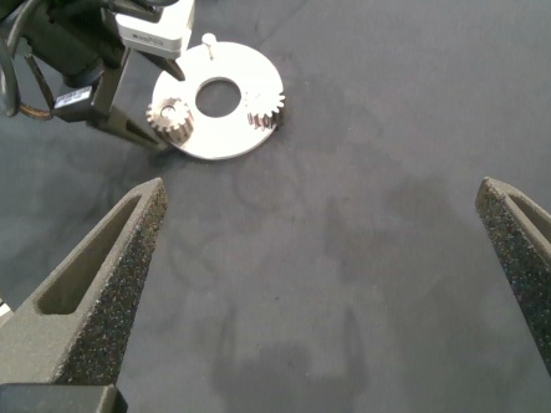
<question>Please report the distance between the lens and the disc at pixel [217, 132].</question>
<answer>I'd say 41.5cm.</answer>
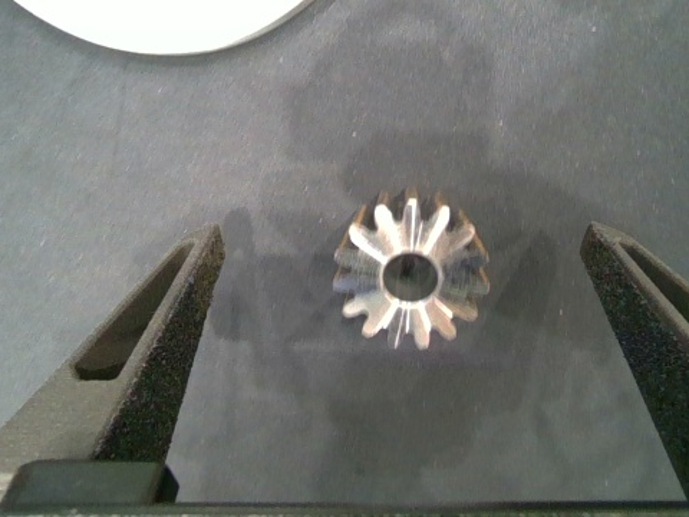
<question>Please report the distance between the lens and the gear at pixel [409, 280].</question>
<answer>I'd say 12.9cm.</answer>
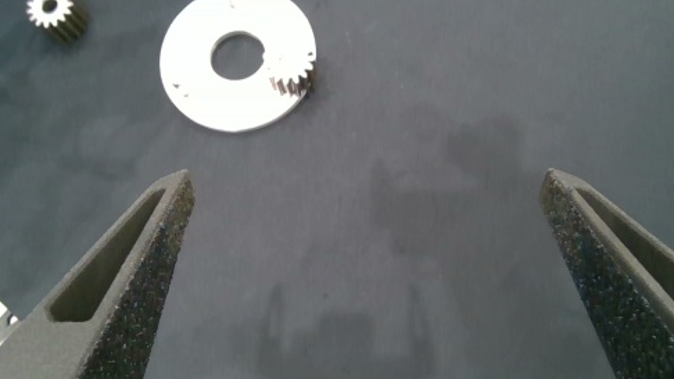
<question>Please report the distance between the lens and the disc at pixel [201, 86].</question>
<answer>I'd say 39.0cm.</answer>
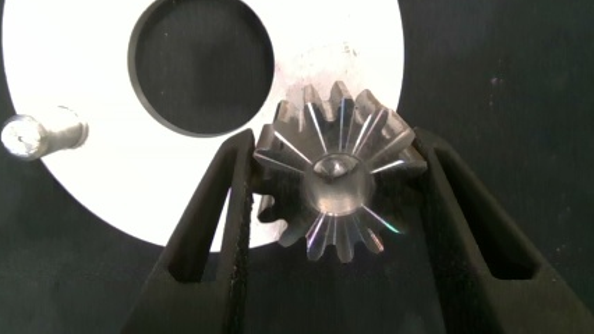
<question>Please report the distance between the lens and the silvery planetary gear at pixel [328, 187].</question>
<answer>I'd say 10.3cm.</answer>
